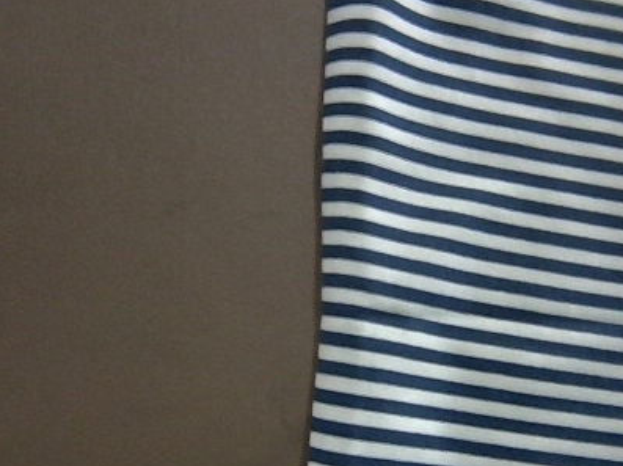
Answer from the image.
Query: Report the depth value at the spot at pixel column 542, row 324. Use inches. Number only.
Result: 6.6
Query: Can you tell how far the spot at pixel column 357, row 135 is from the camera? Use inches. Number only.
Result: 6.7
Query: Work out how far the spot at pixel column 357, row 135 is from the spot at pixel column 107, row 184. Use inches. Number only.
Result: 2.3
